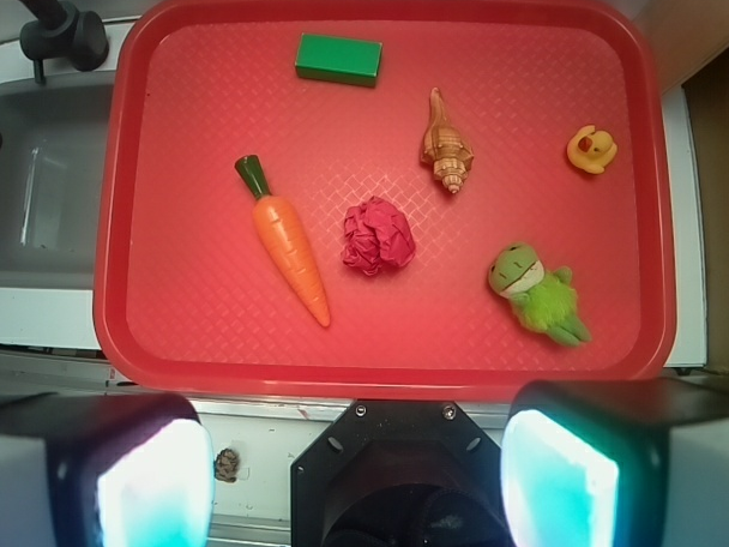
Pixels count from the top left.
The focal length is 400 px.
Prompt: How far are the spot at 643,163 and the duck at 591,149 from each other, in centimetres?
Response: 4.6 cm

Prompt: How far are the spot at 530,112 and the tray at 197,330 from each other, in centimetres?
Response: 29.9 cm

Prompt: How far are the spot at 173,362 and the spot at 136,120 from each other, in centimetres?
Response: 19.2 cm

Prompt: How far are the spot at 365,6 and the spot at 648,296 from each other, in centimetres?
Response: 30.4 cm

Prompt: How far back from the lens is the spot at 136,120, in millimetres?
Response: 296 mm

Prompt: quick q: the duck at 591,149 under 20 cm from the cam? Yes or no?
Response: no

